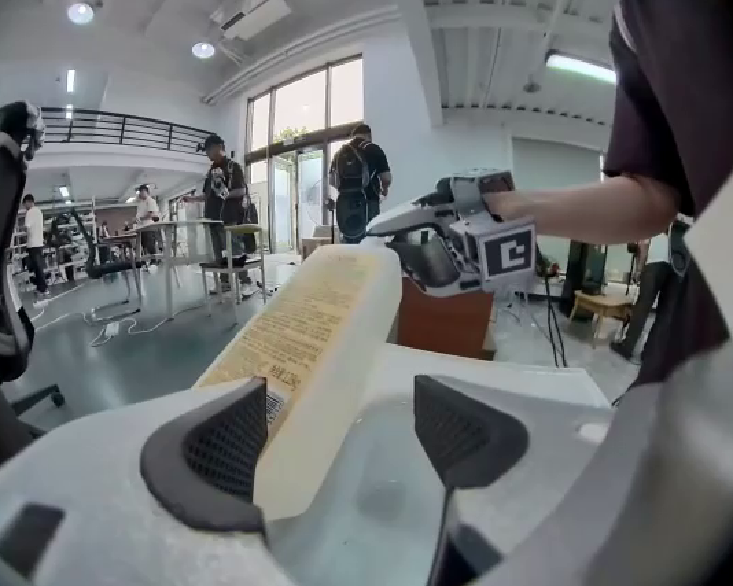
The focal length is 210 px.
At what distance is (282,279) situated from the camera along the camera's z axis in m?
2.60

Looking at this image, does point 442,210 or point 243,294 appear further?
point 243,294

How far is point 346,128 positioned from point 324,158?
754mm

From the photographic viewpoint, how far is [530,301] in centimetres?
285.0

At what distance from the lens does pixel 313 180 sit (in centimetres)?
400.9

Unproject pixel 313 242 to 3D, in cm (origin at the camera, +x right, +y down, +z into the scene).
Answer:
(-91.5, -88.5, 345.8)

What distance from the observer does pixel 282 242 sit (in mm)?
4903

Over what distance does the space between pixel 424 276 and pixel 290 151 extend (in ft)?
16.93

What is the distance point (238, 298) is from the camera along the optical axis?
5.589 ft

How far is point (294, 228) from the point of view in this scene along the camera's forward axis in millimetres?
4787

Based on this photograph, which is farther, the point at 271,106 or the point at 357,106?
the point at 271,106

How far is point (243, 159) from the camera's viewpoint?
4218 mm

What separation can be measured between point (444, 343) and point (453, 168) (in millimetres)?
3076

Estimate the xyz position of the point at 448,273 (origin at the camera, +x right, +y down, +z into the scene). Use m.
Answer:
(0.092, -0.021, 0.228)

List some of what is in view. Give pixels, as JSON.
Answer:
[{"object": "counter", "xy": [541, 382]}, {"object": "bottle", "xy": [316, 342]}]

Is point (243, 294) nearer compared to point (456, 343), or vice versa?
point (456, 343)

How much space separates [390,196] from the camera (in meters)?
3.26

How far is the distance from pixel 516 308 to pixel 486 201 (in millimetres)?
3150
